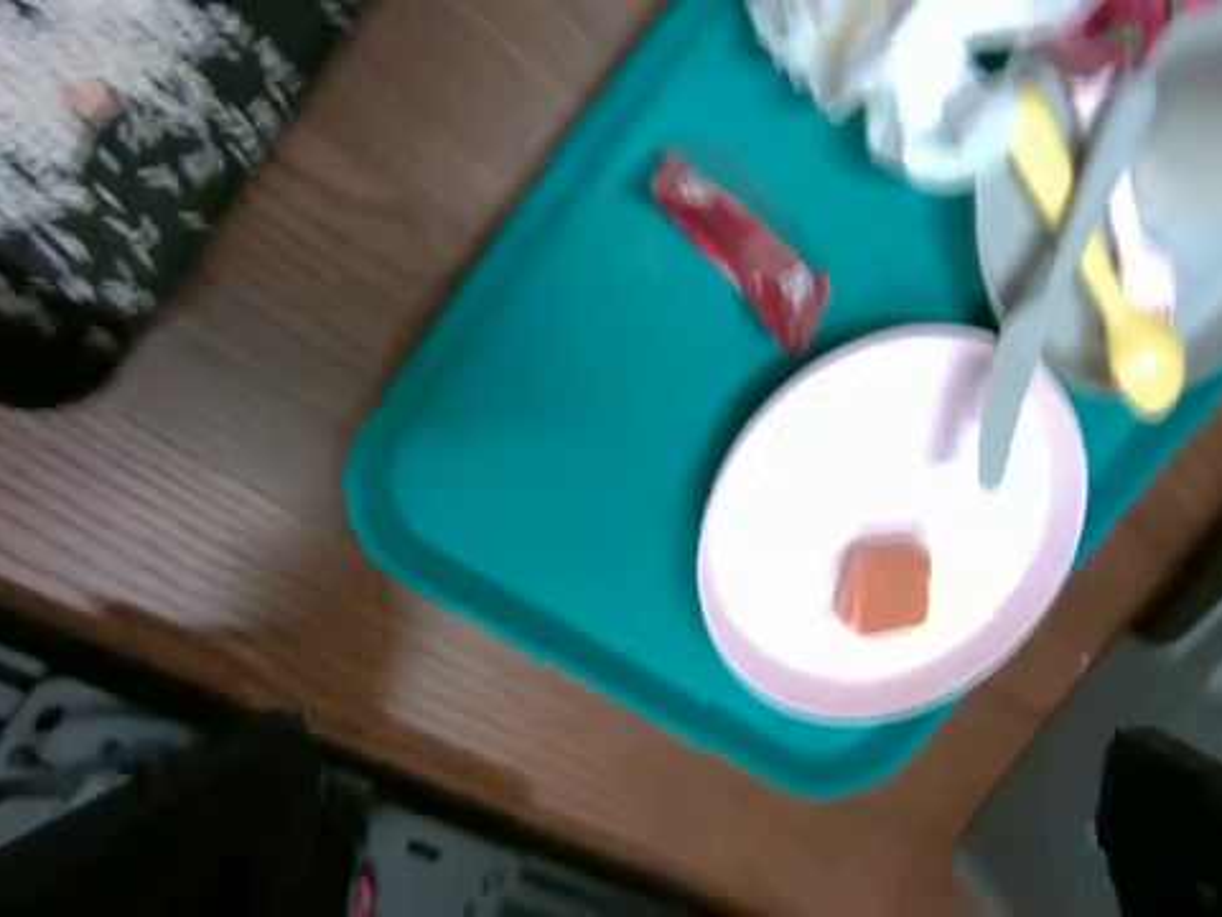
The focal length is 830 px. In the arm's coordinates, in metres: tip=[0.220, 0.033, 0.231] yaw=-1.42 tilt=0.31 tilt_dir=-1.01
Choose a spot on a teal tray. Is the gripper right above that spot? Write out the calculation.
Teal tray: pixel (596, 365)
Where the gripper would land: (531, 348)
Gap right in the picture: about 0.025 m
Gap up in the picture: about -0.009 m
Picture right, in the arm's axes = (cos(yaw), sin(yaw)) = (cos(-1.42), sin(-1.42)) = (0.150, -0.989)
Picture up, in the arm's axes = (-sin(yaw), cos(yaw)) = (0.989, 0.150)
Move = gap right * picture right + gap up * picture up = 0.025 * (0.150, -0.989) + (-0.009) * (0.989, 0.150) = (-0.005, -0.026) m
Target = tip + move = (0.220, 0.033) + (-0.005, -0.026) = (0.215, 0.007) m
Length of the move = sqrt((-0.005)^2 + (-0.026)^2) = 0.026 m
Lined up (within 0.02 m)? 0.026 >= 0.02, so no
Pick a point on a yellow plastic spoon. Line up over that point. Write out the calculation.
Yellow plastic spoon: pixel (1146, 345)
Where the gripper would land: (531, 348)
Gap right in the picture: about 0.258 m
Gap up in the picture: about -0.006 m
Picture right, in the arm's axes = (cos(yaw), sin(yaw)) = (cos(-1.42), sin(-1.42)) = (0.150, -0.989)
Picture up, in the arm's axes = (-sin(yaw), cos(yaw)) = (0.989, 0.150)
Move = gap right * picture right + gap up * picture up = 0.258 * (0.150, -0.989) + (-0.006) * (0.989, 0.150) = (0.033, -0.256) m
Target = tip + move = (0.220, 0.033) + (0.033, -0.256) = (0.253, -0.223) m
Length of the move = sqrt(0.033^2 + (-0.256)^2) = 0.258 m
Lined up already (within 0.02 m)? 0.258 >= 0.02, so no
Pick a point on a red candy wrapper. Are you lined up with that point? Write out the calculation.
Red candy wrapper: pixel (777, 281)
Where the gripper would land: (531, 348)
Gap right in the picture: about 0.092 m
Gap up in the picture: about 0.024 m
Picture right, in the arm's axes = (cos(yaw), sin(yaw)) = (cos(-1.42), sin(-1.42)) = (0.150, -0.989)
Picture up, in the arm's axes = (-sin(yaw), cos(yaw)) = (0.989, 0.150)
Move = gap right * picture right + gap up * picture up = 0.092 * (0.150, -0.989) + 0.024 * (0.989, 0.150) = (0.038, -0.087) m
Target = tip + move = (0.220, 0.033) + (0.038, -0.087) = (0.258, -0.054) m
Length of the move = sqrt(0.038^2 + (-0.087)^2) = 0.095 m
Lined up (within 0.02 m)? 0.095 >= 0.02, so no
